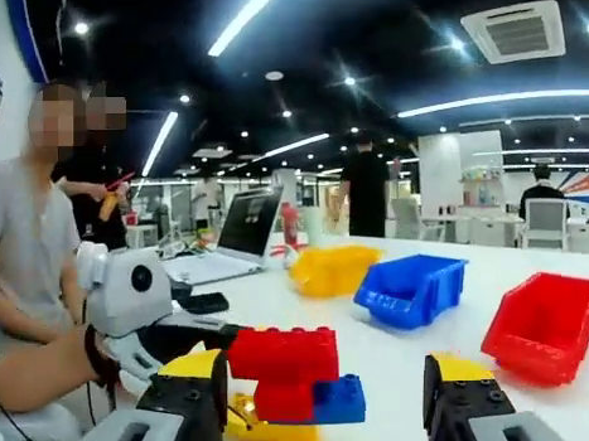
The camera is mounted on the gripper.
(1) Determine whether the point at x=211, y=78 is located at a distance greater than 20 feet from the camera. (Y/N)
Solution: N.
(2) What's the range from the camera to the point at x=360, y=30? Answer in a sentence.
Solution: In this image, the depth of the point at x=360, y=30 is roughly 7.0 feet.
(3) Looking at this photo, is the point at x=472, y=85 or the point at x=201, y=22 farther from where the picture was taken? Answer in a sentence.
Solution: Checking the point at x=472, y=85 against the point at x=201, y=22, the farther from the camera turns out to be the point at x=472, y=85.
